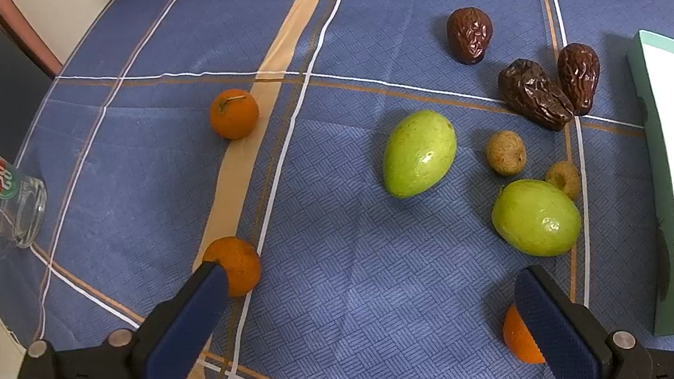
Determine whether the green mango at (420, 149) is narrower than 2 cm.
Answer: Nope.
